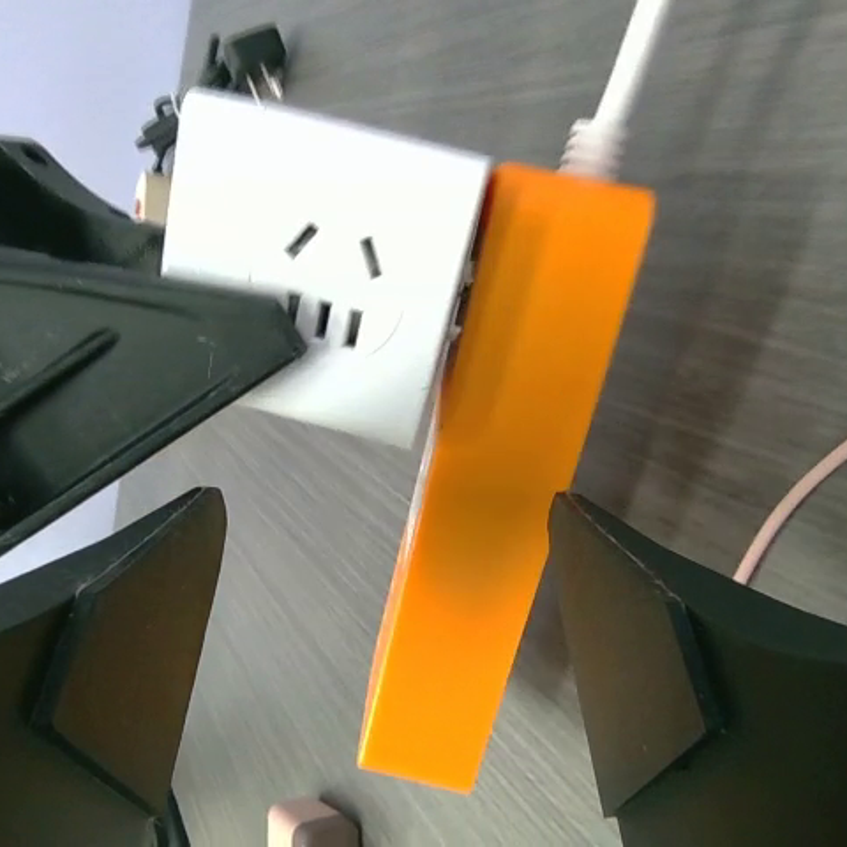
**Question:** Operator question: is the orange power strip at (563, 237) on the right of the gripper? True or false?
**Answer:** true

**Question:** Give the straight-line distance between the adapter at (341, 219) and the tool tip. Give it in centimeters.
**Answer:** 6.0

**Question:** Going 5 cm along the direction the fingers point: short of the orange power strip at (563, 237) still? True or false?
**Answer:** false

